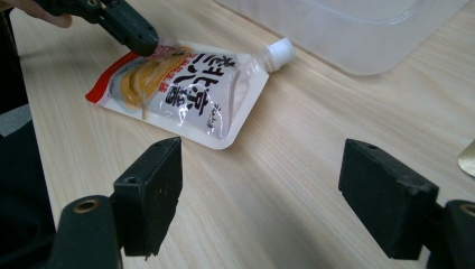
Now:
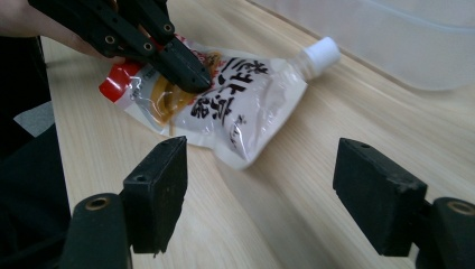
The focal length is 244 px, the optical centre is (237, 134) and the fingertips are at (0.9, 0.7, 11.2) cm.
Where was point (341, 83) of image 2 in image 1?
[295, 72]
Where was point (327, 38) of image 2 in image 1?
[286, 38]
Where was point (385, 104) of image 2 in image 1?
[330, 88]
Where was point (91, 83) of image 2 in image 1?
[67, 75]
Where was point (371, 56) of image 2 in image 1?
[319, 49]
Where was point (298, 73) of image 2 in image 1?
[261, 65]
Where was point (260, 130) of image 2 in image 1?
[232, 116]
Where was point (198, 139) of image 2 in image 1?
[175, 125]
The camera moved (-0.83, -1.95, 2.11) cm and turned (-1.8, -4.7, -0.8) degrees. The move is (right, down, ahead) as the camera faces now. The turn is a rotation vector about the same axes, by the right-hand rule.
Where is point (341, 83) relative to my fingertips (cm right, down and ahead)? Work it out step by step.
Same point in image 1: (295, 72)
Lens distortion: small
With the camera's turn undone = (295, 72) rotated by (1.8, 4.7, 0.8) degrees = (318, 63)
Parallax in x = 318 − 341 = -23 px
Pixels from centre = 318 − 237 = 81 px
Depth = (focal length × move right − pixels from centre × move ahead) / parallax = (244 × (-0.83) − 81 × 2.11) / (-23) = (-202.52 − 170.91) / (-23) = -373.43 / (-23) = 16.2 cm
Right of the camera = (x − centre x) × depth / focal length = (341 − 237) × 16.2 / 244 = 6.9 cm
Down from the camera = (y − centre y) × depth / focal length = (83 − 134) × 16.2 / 244 = -3.4 cm
Offset = (right, down, depth) − fingertips = (6.9, -3.4, 16.2) − (0.9, 0.7, 11.2) = (6.0, -4.1, 5.0) cm
Between the fingers? no
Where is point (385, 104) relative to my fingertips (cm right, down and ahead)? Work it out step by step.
Same point in image 1: (330, 88)
Lens distortion: small
With the camera's turn undone = (330, 88) rotated by (1.8, 4.7, 0.8) degrees = (355, 80)
Parallax in x = 355 − 385 = -30 px
Pixels from centre = 355 − 237 = 118 px
Depth = (focal length × move right − pixels from centre × move ahead) / parallax = (244 × (-0.83) − 118 × 2.11) / (-30) = (-202.52 − 248.98) / (-30) = -451.5 / (-30) = 15.1 cm
Right of the camera ≈ 9.3 cm
Down from the camera ≈ -1.8 cm
Offset = (right, down, depth) − fingertips = (9.3, -1.8, 15.1) − (0.9, 0.7, 11.2) = (8.4, -2.5, 3.9) cm
Between the fingers? no
